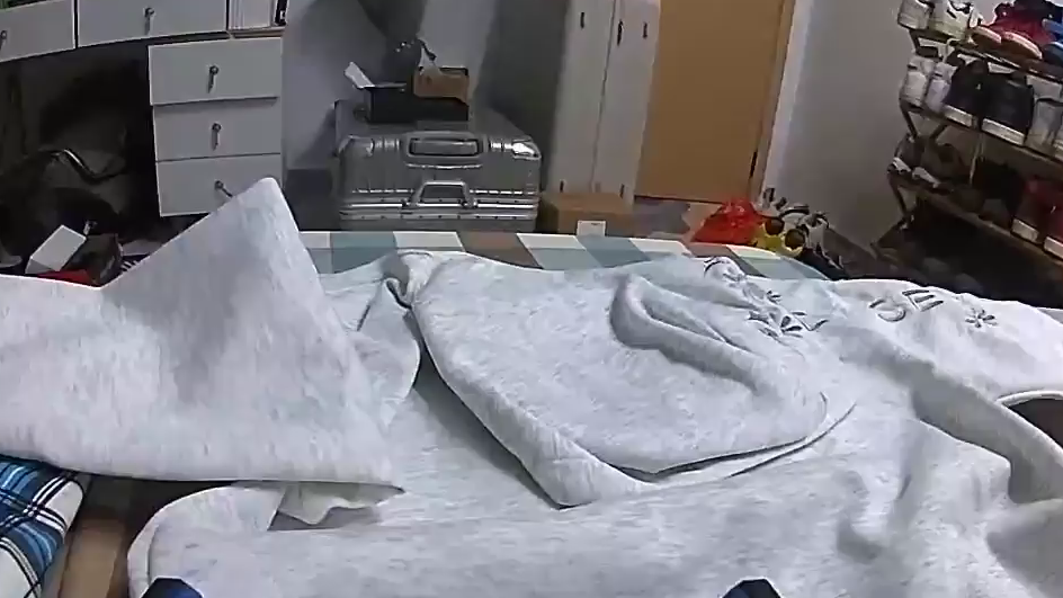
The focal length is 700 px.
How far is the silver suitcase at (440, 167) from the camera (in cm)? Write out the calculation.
True size: about 44.1 cm
Opposite edges: (336, 167), (541, 167)
Size in pixels = 541 - 336 = 205 px
Distance = focal length * true size / size in pixels = 700 * 44.1 / 205 = 150.6 cm
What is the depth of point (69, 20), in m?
1.230
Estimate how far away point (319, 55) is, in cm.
175.9
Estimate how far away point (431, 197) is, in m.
1.449
